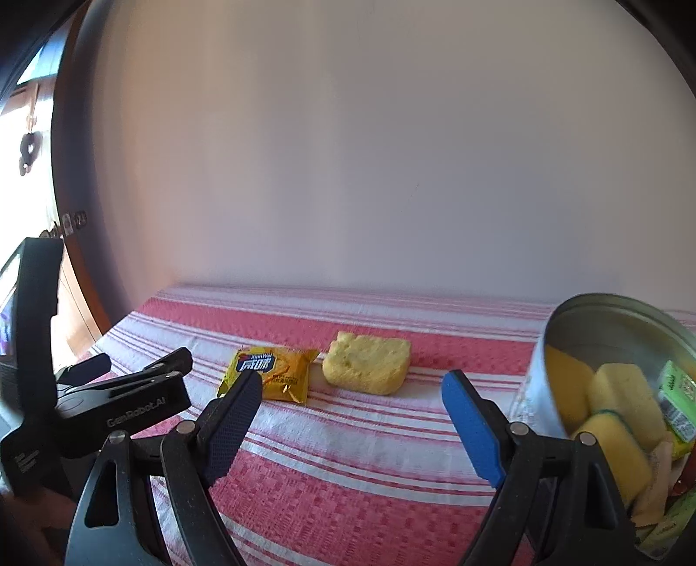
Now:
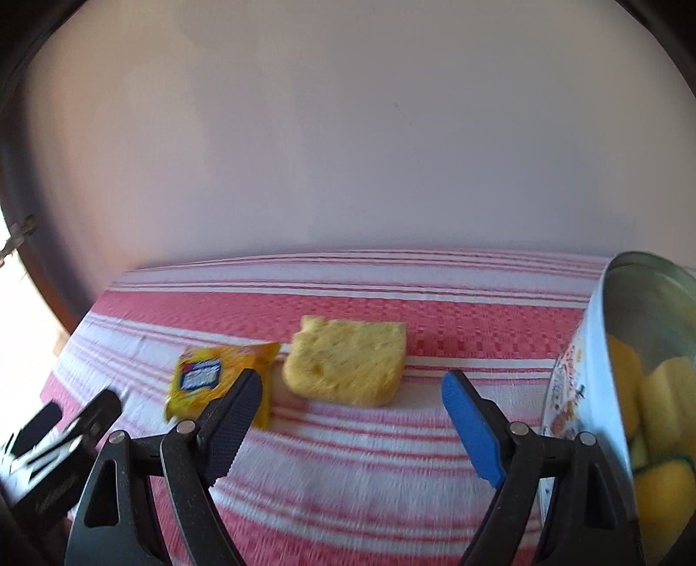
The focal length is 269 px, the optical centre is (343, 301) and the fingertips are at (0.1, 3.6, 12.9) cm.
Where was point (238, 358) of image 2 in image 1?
[288, 355]
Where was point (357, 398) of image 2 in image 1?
[373, 385]
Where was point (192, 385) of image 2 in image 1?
[248, 369]
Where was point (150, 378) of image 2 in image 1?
[201, 366]
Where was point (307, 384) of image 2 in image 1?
[339, 372]
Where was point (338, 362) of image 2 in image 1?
[362, 360]
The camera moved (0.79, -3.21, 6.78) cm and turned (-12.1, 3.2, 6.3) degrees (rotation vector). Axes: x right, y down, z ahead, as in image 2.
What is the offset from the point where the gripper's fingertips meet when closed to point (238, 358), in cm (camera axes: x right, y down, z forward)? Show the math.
Match in image 1: (288, 355)
Lens distortion: small
Corrected for the turn = (288, 355) rotated by (12.1, -3.2, -6.3) degrees = (277, 304)
Parallax in y = 304 - 358 = -54 px
Pixels from centre = 304 - 301 = 3 px
Depth = (focal length * move down - pixels from centre * move ahead) / parallax = (269 * (-3.21) - 3 * 6.78) / (-54) = (-863.49 - 20.34) / (-54) = -883.83 / (-54) = 16.4 cm
Right of the camera ~ -6.9 cm
Down from the camera ~ 3.7 cm
From the fingertips = (right, down, depth) - fingertips = (-6.9, 3.7, 16.4) - (0.1, 3.6, 12.9) = (-7.0, 0.1, 3.5) cm
Between the fingers? no
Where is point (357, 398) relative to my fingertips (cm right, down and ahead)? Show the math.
Match in image 1: (373, 385)
Lens distortion: small
Corrected for the turn = (373, 385) rotated by (12.1, -3.2, -6.3) degrees = (363, 323)
Parallax in y = 323 - 398 = -75 px
Pixels from centre = 323 - 301 = 22 px
Depth = (focal length * move down - pixels from centre * move ahead) / parallax = (269 * (-3.21) - 22 * 6.78) / (-75) = (-863.49 - 149.16) / (-75) = -1012.65 / (-75) = 13.5 cm
Right of the camera ~ 0.7 cm
Down from the camera ~ 5.1 cm
From the fingertips = (right, down, depth) - fingertips = (0.7, 5.1, 13.5) - (0.1, 3.6, 12.9) = (0.6, 1.5, 0.6) cm
Between the fingers? maybe
